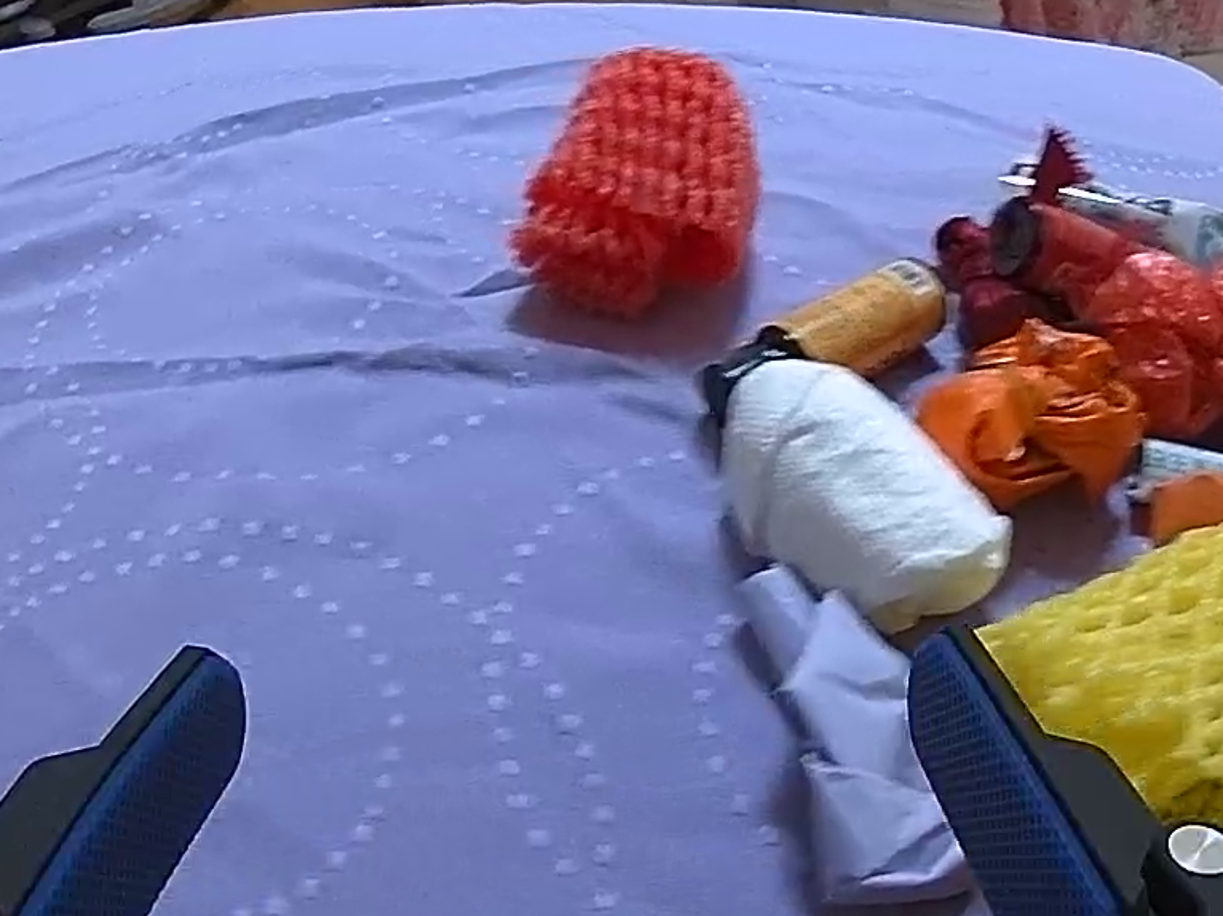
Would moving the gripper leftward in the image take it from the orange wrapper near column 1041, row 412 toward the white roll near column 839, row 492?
Yes.
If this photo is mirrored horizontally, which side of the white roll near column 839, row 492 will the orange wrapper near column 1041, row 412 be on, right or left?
Left.
